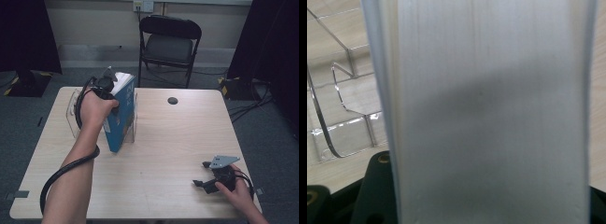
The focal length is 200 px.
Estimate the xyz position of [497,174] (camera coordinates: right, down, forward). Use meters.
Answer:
(0.012, 0.019, 0.061)

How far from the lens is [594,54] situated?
1.097ft

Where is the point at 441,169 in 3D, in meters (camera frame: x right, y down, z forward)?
(-0.004, 0.017, 0.060)

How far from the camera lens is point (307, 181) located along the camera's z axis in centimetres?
25.3

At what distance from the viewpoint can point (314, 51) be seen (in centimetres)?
25.8

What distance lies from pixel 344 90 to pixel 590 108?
14.26 inches

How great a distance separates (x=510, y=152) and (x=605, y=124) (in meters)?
0.340

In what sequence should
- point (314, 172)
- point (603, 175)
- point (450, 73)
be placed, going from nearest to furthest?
point (450, 73), point (314, 172), point (603, 175)

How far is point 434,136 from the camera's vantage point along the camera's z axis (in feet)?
0.193

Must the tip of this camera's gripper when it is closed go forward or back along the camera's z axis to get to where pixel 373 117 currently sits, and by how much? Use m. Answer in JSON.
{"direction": "forward", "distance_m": 0.158}

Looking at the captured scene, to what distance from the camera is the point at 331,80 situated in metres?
0.266

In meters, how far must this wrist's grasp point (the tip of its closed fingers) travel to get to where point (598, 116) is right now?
0.303

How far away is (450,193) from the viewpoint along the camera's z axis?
0.060m

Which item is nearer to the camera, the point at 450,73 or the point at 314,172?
the point at 450,73

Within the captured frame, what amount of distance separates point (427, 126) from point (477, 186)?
0.023 metres

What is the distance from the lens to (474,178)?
0.200 feet

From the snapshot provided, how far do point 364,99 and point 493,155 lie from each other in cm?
25.4

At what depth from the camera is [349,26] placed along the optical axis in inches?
10.72

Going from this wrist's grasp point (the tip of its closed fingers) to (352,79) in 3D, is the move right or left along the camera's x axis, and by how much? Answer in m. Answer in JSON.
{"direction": "left", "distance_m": 0.144}

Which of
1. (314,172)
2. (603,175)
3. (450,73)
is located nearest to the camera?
(450,73)

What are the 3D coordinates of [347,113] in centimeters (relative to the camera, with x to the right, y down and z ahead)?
(-15.1, 0.2, 26.7)

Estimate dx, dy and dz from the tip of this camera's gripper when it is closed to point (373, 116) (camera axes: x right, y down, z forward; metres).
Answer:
(-0.115, -0.002, 0.158)

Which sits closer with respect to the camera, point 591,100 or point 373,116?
point 373,116

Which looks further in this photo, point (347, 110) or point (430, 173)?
point (347, 110)

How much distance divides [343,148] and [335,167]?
0.094 ft

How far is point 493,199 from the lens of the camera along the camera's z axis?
0.062 meters

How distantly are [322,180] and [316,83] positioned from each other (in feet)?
0.440
